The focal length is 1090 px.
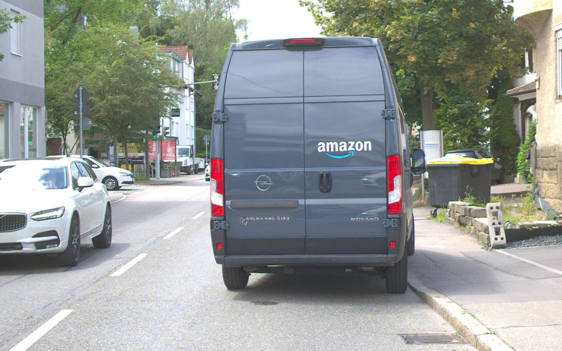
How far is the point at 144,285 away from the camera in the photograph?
12641mm

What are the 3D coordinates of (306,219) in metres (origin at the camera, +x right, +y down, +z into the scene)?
(0.25, 0.44, 10.90)

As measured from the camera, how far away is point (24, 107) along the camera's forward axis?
34.5 m

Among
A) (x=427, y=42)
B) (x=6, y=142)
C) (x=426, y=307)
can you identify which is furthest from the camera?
(x=6, y=142)

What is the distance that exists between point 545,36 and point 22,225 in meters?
14.6

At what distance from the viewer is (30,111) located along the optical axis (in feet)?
115

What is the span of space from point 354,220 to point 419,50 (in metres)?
19.2

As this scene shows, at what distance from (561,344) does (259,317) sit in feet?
10.2

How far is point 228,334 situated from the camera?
30.6 ft

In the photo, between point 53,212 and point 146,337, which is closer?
point 146,337

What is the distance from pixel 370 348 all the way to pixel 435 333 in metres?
0.95

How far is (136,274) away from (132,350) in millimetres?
5340

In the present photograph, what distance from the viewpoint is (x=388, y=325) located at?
9.90 m

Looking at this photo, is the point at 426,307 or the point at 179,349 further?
the point at 426,307

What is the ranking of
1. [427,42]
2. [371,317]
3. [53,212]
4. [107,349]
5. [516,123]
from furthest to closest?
[516,123]
[427,42]
[53,212]
[371,317]
[107,349]

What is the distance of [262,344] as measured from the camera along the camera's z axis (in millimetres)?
8839

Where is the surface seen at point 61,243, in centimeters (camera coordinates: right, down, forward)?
(-292, 90, 1446)

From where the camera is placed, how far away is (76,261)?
14.9m

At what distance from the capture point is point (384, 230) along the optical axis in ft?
35.6

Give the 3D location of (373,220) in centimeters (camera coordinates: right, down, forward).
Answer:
(92, 44, 1085)

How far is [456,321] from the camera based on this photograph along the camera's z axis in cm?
978

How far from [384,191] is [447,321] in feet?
4.90

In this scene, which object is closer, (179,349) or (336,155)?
(179,349)
